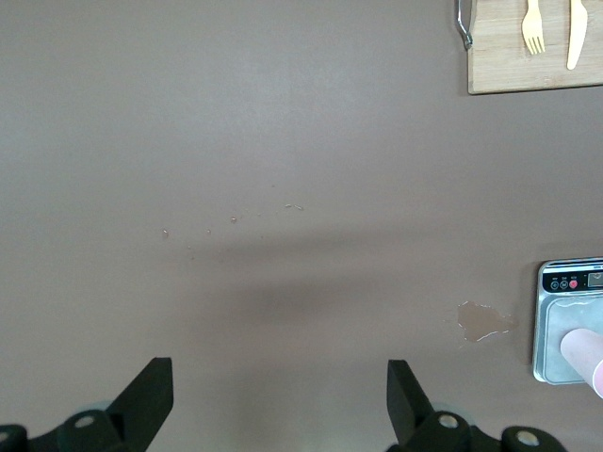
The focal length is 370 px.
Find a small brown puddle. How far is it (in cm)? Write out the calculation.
Position in the image: (485, 320)
Endpoints: (459, 325), (501, 312)
Size in the image = √((501 - 459)² + (325 - 312)²) = 44 px
True size ≈ 6.9 cm
Depth = focal length · true size / size in the image = 370 · 6.9 / 44 = 58.0 cm
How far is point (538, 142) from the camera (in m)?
0.53
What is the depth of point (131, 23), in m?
0.49
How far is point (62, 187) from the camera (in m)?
0.53
